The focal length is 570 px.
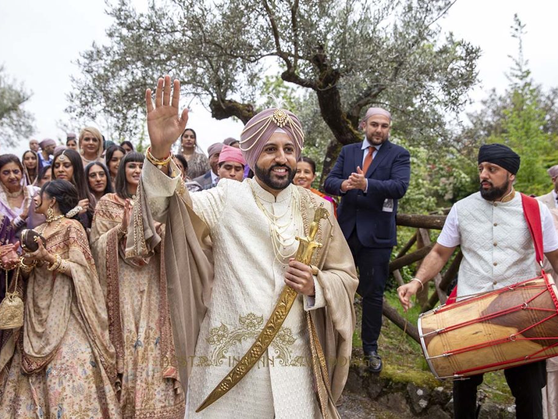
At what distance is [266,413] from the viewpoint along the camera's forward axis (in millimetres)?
2772

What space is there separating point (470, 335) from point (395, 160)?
2168mm

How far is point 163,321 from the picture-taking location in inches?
176

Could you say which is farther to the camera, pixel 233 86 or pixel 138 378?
pixel 233 86

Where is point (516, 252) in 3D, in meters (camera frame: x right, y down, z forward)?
(1.64, 0.30, 3.96)

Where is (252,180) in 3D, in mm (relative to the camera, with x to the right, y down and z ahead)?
(-148, -165, 3213)

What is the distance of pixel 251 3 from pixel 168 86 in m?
4.72

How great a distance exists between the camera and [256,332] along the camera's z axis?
2.83m

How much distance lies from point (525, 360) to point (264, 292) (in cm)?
181

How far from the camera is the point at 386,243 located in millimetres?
5164

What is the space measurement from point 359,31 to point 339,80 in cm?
61

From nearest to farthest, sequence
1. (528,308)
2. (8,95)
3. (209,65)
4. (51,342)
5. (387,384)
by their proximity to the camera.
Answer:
(528,308) < (51,342) < (387,384) < (209,65) < (8,95)

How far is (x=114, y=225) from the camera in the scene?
4.77m

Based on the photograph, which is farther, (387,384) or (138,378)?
(387,384)

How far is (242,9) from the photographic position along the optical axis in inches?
273

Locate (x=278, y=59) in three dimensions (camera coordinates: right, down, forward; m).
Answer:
(-0.01, -1.94, 7.41)

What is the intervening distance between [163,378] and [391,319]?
286 cm

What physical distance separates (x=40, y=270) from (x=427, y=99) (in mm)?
5186

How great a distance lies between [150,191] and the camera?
2653mm

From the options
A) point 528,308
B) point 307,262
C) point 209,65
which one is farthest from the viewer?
point 209,65

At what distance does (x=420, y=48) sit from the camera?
24.5 ft

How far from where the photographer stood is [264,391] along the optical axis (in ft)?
9.18

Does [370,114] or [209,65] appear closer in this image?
[370,114]
